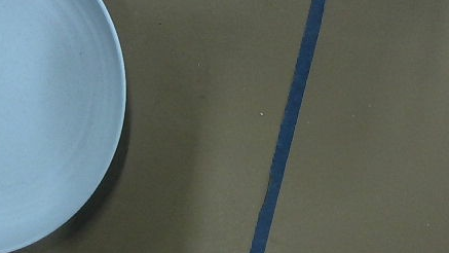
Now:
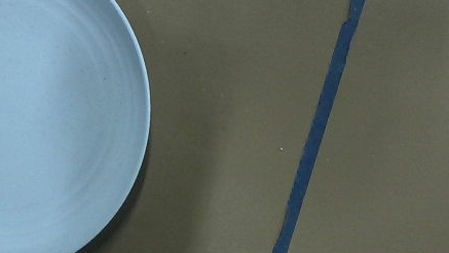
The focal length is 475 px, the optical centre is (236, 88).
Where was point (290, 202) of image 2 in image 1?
[273, 167]
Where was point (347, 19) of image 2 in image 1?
out of view
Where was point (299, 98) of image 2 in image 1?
[276, 62]
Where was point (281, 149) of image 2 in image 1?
[260, 115]
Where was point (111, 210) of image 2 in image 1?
[94, 183]
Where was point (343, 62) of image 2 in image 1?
[318, 23]
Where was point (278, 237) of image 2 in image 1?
[263, 202]
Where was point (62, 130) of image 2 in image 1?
[42, 107]
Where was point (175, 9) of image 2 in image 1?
out of view
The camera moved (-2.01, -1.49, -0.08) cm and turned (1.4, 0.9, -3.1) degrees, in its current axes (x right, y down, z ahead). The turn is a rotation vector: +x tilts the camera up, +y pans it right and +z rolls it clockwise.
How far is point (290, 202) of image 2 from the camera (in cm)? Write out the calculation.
Same point in image 1: (273, 167)
Lens distortion: small
Without the rotation = (273, 167) rotated by (-1.4, -0.9, 3.1) degrees = (261, 181)
Disparity in x = 261 - 290 = -29 px
Pixels from centre = 261 - 236 = 25 px
Depth = (focal length · move right - pixels from centre · move ahead) / disparity = (475 · (-2.01) - 25 · (-0.08)) / (-29) = (-954.75 - (-2)) / (-29) = -952.75 / (-29) = 32.9 cm
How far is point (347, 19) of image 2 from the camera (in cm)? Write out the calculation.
Same point in image 1: out of view, so can't triangulate
Estimated depth ≈ 32.3 cm
